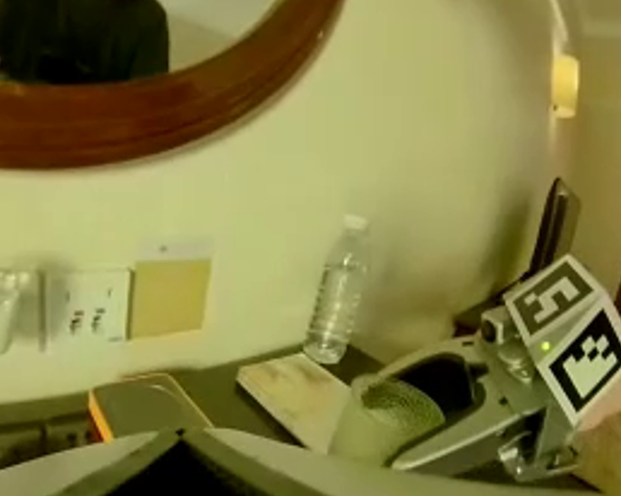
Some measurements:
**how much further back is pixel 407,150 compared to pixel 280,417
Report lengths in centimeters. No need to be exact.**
33 cm

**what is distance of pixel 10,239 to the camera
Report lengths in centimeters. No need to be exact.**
24 cm

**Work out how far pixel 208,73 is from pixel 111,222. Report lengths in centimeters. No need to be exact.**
18 cm

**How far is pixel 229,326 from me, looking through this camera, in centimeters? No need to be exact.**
47 cm

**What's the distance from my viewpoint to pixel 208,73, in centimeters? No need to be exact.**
34 cm

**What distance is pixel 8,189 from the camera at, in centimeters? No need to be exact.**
23 cm

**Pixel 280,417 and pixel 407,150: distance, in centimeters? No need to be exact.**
54 cm

